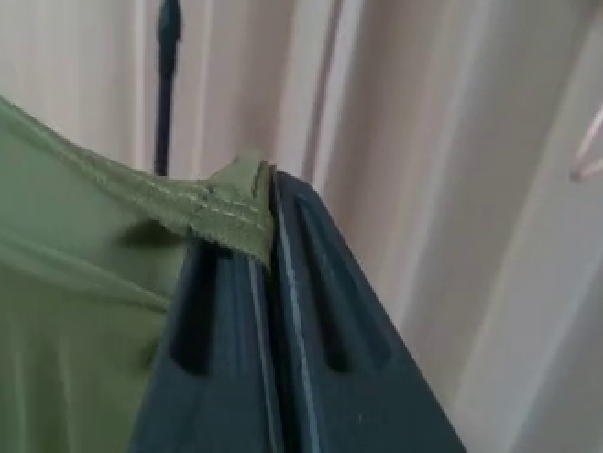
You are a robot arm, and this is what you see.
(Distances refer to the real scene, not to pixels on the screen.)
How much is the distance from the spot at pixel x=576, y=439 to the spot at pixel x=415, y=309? 0.259 m.
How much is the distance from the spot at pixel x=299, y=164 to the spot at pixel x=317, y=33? 0.193 m.
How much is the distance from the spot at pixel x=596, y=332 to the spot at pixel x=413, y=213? 0.254 m.
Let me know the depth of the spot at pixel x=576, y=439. 0.843 m.
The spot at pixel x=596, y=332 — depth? 0.764 m.
